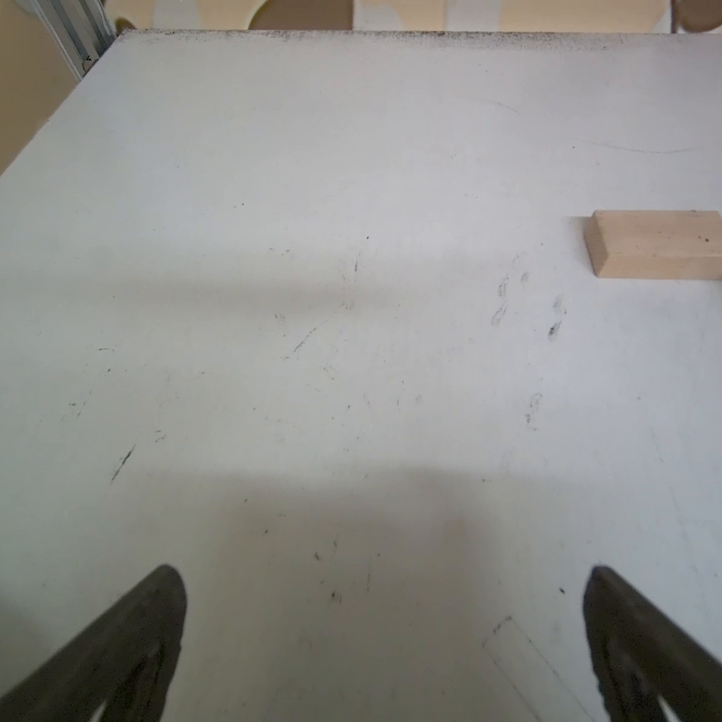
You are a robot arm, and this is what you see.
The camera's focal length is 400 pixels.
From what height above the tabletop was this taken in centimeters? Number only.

14.5

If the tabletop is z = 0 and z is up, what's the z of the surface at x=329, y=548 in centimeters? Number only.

0.0

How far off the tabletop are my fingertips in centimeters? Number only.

3.7

